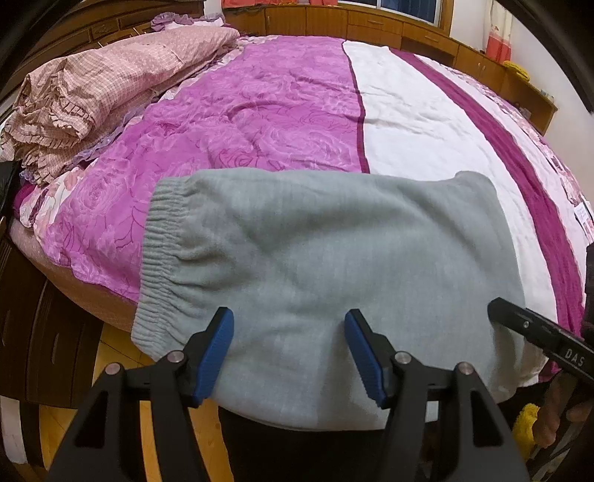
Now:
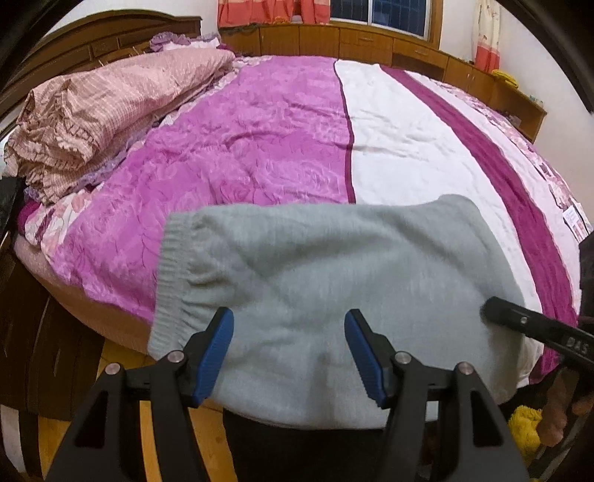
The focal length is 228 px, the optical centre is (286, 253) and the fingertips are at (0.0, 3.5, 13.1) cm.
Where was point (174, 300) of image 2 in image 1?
[161, 280]
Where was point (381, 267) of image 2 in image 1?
[404, 246]
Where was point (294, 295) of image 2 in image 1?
[304, 274]
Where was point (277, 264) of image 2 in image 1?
[284, 236]
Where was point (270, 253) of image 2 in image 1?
[276, 223]
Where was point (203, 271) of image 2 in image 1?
[195, 244]
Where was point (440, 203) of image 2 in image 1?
[460, 181]
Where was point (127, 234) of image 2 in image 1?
[118, 208]
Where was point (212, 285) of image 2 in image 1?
[206, 261]
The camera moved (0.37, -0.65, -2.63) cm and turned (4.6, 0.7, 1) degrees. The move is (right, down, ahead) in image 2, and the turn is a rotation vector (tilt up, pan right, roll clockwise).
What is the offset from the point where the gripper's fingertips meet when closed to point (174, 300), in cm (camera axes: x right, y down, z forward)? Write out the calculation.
In image 1: (161, 280)
Lens distortion: large, but it mostly cancels out here
With the camera's turn undone = (161, 280) rotated by (-4.6, -0.7, -1) degrees = (156, 301)
Disparity in x = 156 − 174 = -18 px
Pixels from centre = 156 − 286 = -130 px
Depth = (focal length × move right − pixels from centre × move ahead) ÷ disparity = (228 × 0.37 − (-130) × (-2.63)) ÷ (-18) = (84.36 − 341.9) ÷ (-18) = -257.54 ÷ (-18) = 14.3 cm
Right of the camera ≈ -7.8 cm
Down from the camera ≈ 3.3 cm
Offset = (right, down, depth) − fingertips = (-7.8, 3.3, 14.3) − (0.0, 3.5, 13.1) = (-7.8, -0.2, 1.2) cm
Is that point where the fingertips would close? no
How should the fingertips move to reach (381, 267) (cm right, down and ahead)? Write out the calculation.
In image 1: (404, 246)
Lens distortion: too large to triangulate
Depth by eye ≈ 16.8 cm
Right of the camera ≈ 7.4 cm
Down from the camera ≈ 1.1 cm
Offset = (right, down, depth) − fingertips = (7.4, 1.1, 16.8) − (0.0, 3.5, 13.1) = (7.4, -2.4, 3.7) cm
Is that point where the fingertips would close? no
